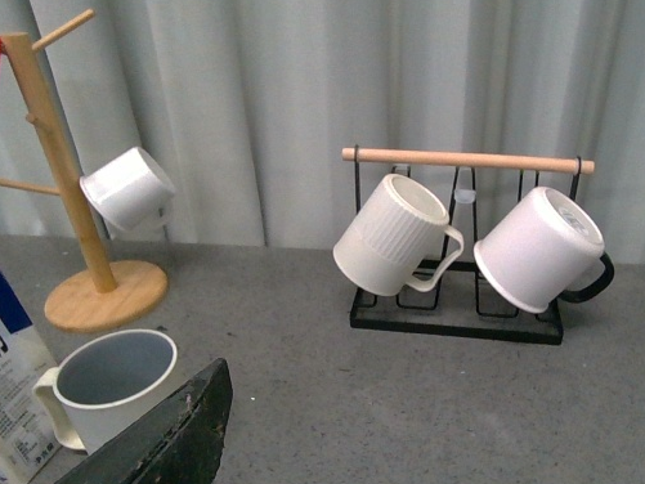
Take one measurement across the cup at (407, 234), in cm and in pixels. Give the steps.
Physical span ≈ 11.4 cm
Endpoints: (367, 289), (436, 196)
Span in the image = √((436 − 367)² + (289 − 196)²) = 116 px
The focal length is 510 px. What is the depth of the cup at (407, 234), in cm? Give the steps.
Distance from the camera = focal length × physical span ÷ span in the image = 510 × 11.4 ÷ 116 = 50.1 cm
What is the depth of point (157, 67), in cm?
58.2
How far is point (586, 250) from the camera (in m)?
0.446
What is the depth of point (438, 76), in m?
0.582
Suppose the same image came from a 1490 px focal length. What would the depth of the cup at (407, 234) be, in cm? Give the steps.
Distance from the camera = focal length × physical span ÷ span in the image = 1490 × 11.4 ÷ 116 = 146.4 cm
